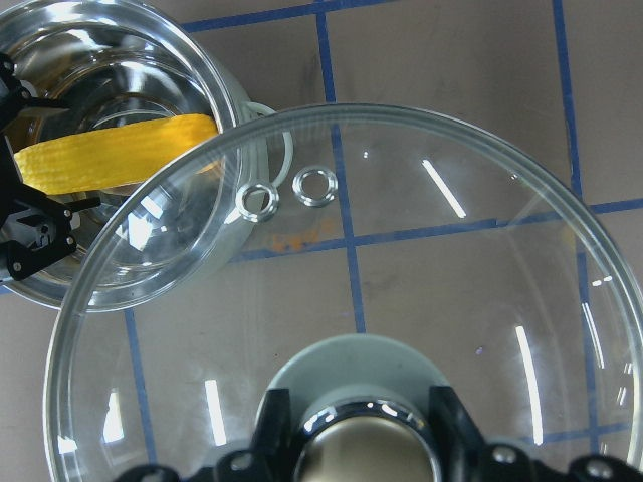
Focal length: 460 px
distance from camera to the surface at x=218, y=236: 306mm
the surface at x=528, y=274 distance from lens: 415mm
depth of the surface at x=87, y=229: 432mm
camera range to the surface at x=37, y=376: 496mm
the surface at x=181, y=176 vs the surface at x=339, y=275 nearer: The surface at x=181, y=176
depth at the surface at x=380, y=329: 475mm
